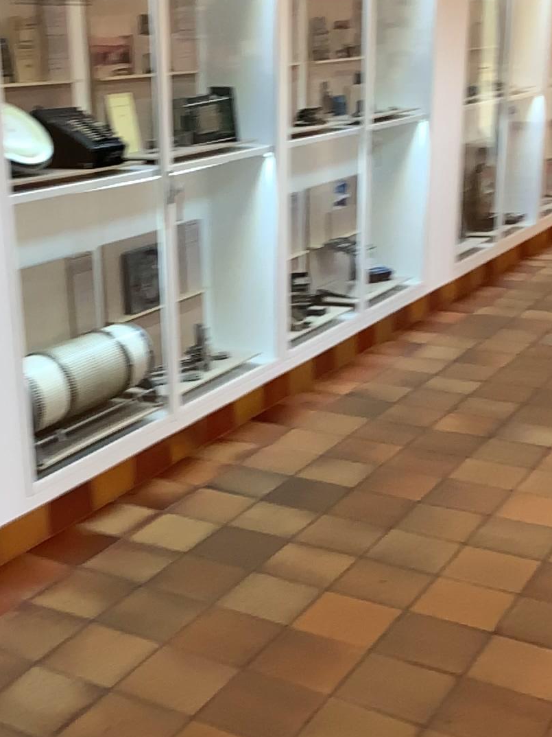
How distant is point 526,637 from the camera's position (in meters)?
3.01

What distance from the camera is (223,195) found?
16.1ft

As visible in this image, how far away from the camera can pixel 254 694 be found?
2.76 metres

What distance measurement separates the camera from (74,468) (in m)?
3.82

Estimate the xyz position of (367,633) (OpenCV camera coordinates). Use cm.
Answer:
(25, 73, 305)

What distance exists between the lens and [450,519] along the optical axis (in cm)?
375

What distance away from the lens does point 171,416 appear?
14.4 ft

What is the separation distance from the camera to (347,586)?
130 inches

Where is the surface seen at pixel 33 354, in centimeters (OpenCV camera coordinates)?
(-85, -5, 380)

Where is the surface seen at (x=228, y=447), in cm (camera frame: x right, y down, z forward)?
(-19, 32, 443)

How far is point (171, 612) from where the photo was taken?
10.4 feet

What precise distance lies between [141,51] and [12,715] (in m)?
2.71

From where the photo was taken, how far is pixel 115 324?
172 inches
